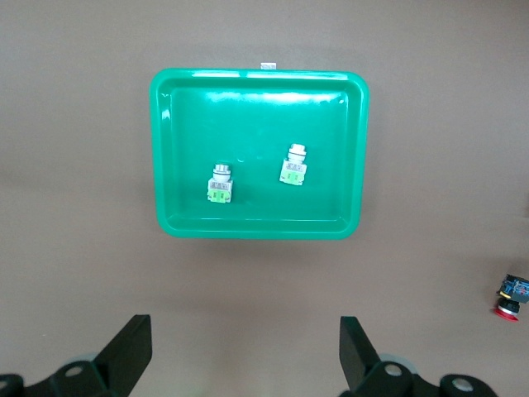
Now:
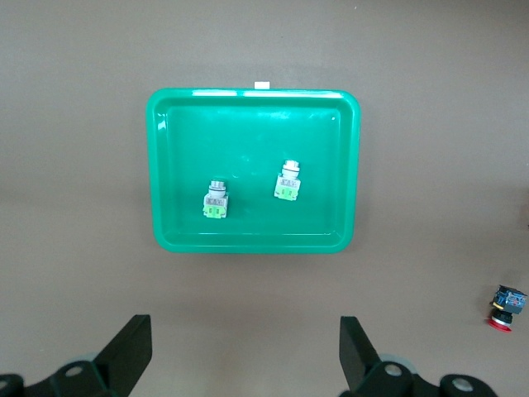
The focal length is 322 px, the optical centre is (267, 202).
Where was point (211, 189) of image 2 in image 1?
[215, 173]
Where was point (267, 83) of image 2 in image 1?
[273, 65]
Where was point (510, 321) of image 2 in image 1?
[517, 310]
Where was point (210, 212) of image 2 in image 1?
[214, 196]
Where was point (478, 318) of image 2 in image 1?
[485, 308]
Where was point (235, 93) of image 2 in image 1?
[241, 75]
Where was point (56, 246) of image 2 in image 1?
[57, 230]
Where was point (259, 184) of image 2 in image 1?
[264, 168]
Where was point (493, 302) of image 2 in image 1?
[500, 291]
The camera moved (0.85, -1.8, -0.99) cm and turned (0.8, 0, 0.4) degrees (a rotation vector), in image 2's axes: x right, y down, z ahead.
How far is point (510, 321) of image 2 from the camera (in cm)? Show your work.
In image 1: (517, 310)
Lens distortion: small
With the camera's turn undone = (517, 310) rotated by (-0.8, 0, -0.4) degrees = (519, 313)
Parallax in x = 519 − 510 = 9 px, too small to triangulate
Depth ≈ 58.1 cm
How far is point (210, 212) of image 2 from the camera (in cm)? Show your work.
In image 1: (214, 196)
Lens distortion: small
With the camera's turn undone = (214, 196) rotated by (-0.8, 0, -0.4) degrees = (214, 201)
Parallax in y = 201 − 212 = -11 px
Pixels from centre = 201 − 202 = -1 px
Depth = (focal length × move down − pixels from centre × move ahead) / parallax = (322 × (-1.8) − (-1) × (-0.99)) / (-11) = (-579.6 − 0.99) / (-11) = -580.59 / (-11) = 52.8 cm
